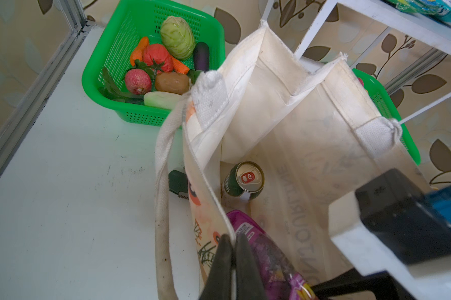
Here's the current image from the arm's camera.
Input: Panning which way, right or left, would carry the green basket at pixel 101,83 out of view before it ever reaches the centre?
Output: right
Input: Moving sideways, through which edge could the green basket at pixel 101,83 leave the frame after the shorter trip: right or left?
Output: left
